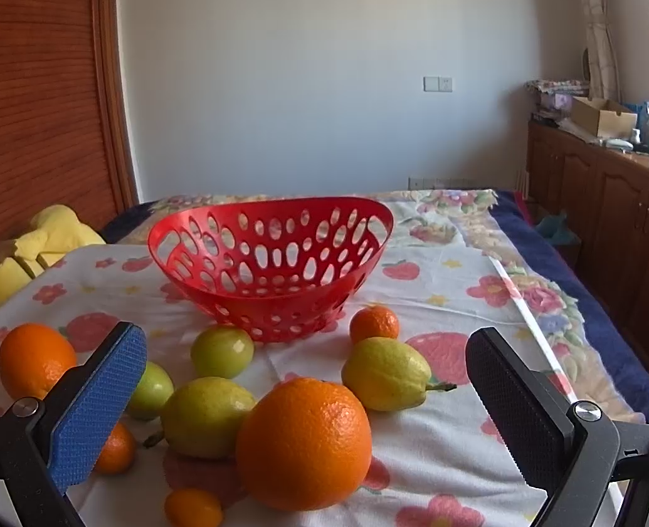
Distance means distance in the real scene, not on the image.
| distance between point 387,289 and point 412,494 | 26.5cm |
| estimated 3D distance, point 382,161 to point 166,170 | 137.4cm |
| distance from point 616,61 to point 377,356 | 215.3cm |
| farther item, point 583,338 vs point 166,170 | Point 166,170 |
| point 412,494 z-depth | 21.9cm |
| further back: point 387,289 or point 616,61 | Point 616,61 |
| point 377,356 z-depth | 27.4cm |
